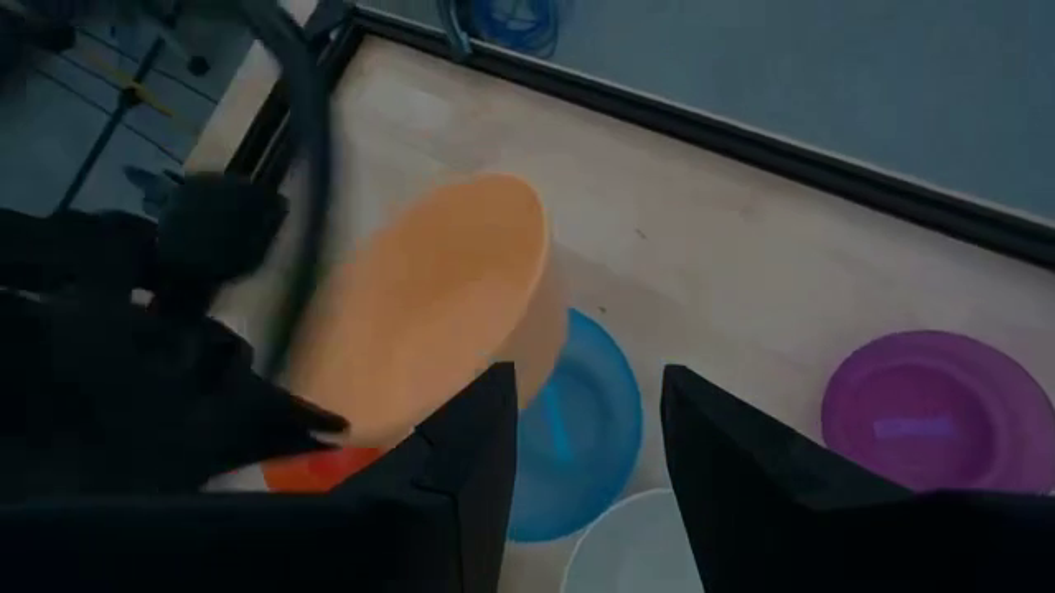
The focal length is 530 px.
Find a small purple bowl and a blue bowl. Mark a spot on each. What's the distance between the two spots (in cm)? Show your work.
Small purple bowl: pixel (935, 414), depth ~ 35.7 cm
Blue bowl: pixel (581, 420), depth ~ 43.6 cm
Offset in the image plane ~ 23.4 cm
Depth offset = 43.6 - 35.7 = 7.9 cm
Total distance = sqrt(offset in the image plane**2 + depth offset**2) = sqrt(23.4**2 + 7.9**2) = 24.7 cm
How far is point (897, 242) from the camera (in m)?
0.39
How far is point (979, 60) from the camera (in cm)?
108.7
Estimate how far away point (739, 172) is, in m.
0.44
